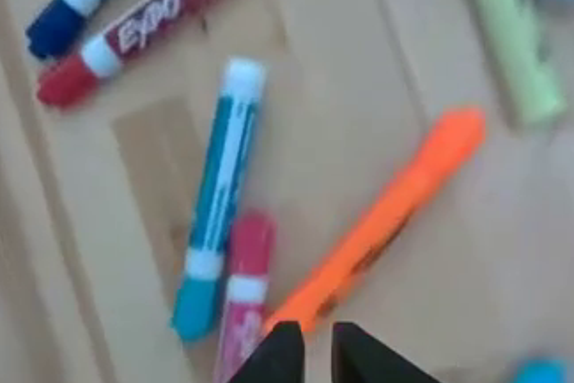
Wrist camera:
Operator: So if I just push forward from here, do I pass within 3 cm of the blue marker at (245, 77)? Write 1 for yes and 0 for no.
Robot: 0
